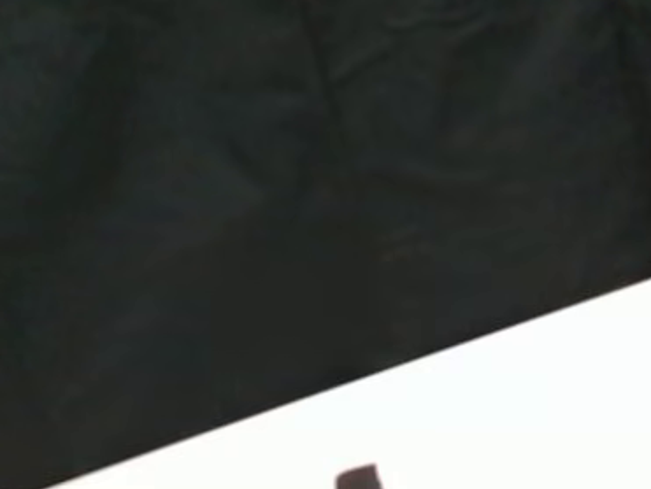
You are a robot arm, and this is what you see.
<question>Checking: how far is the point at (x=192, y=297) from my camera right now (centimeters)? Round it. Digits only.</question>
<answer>57</answer>
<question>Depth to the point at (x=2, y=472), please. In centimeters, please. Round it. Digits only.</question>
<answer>59</answer>
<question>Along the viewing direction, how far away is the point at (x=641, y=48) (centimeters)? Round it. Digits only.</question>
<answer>59</answer>
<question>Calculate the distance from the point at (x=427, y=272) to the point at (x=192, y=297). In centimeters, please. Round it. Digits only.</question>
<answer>13</answer>
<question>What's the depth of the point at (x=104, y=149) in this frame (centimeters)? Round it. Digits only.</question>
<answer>54</answer>
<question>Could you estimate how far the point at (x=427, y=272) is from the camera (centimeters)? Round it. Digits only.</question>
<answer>59</answer>
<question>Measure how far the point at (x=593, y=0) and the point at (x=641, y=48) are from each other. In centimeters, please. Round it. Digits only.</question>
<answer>4</answer>
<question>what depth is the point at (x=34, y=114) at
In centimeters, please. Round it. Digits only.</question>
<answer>53</answer>
